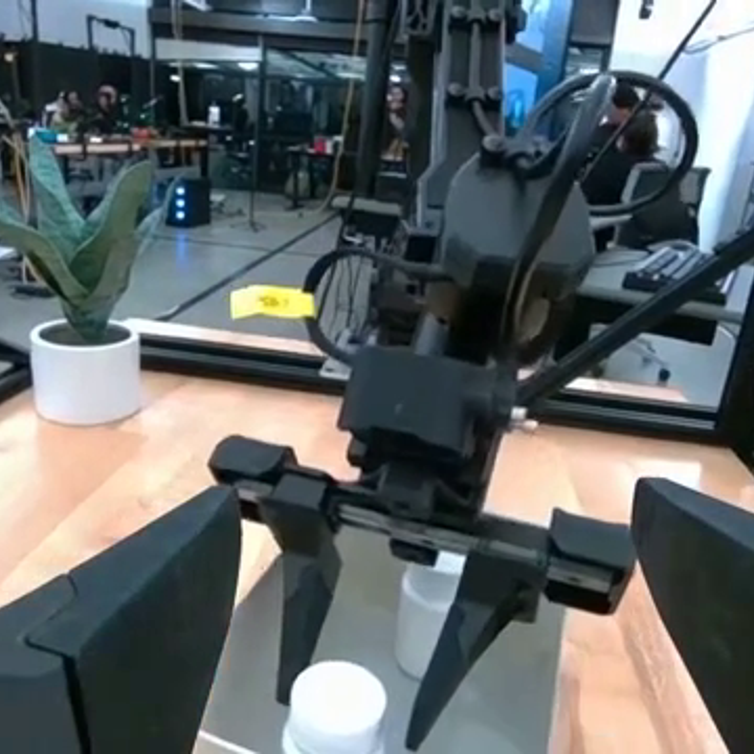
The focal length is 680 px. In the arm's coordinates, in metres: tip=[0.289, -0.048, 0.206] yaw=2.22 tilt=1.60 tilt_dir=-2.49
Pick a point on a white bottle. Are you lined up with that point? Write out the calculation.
White bottle: at (338, 698)
Spot straight below the gripper: below the picture
Error right in the picture ≈ -0.004 m
Error up in the picture ≈ 0.105 m
Picture right, in the arm's axes = (cos(yaw), sin(yaw)) = (cos(2.22), sin(2.22)) = (-0.605, 0.797)
Picture up, in the arm's axes = (-sin(yaw), cos(yaw)) = (-0.797, -0.605)
Move = error right * picture right + error up * picture up = -0.004 * (-0.605, 0.797) + 0.105 * (-0.797, -0.605) = (-0.081, -0.067) m
Target = tip + move = (0.289, -0.048) + (-0.081, -0.067) = (0.208, -0.115) m
Length of the move = sqrt((-0.081)^2 + (-0.067)^2) = 0.105 m
Lined up (within 0.02 m)? 0.105 >= 0.02, so no
